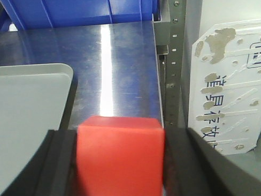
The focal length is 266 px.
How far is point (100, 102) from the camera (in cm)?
40.8
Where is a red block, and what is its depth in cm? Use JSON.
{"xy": [121, 161], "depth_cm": 9.9}
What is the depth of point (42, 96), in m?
0.43
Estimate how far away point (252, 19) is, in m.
0.82
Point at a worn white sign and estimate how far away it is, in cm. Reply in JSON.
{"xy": [234, 84], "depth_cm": 94.9}
